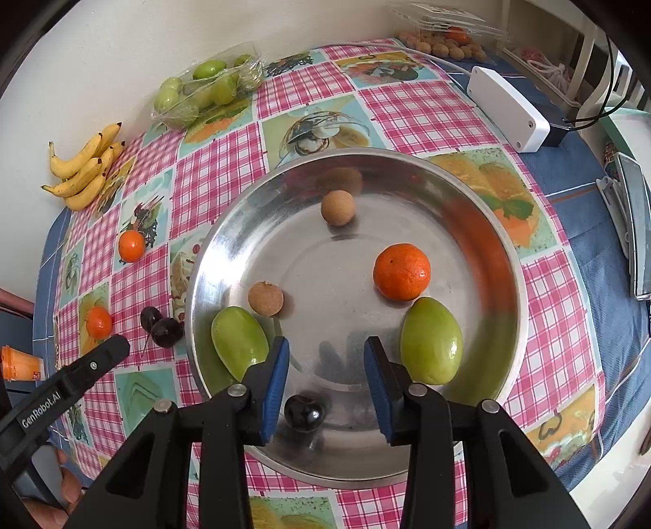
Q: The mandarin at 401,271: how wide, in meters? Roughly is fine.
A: Around 0.04 meters, I'd say.
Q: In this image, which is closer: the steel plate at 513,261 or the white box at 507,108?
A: I'd say the steel plate.
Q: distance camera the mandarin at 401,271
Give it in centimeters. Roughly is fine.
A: I'd estimate 14 centimeters.
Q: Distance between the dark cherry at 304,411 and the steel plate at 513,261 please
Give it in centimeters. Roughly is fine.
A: 16 centimeters or so.
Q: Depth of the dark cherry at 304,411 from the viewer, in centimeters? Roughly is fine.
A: Approximately 14 centimeters.
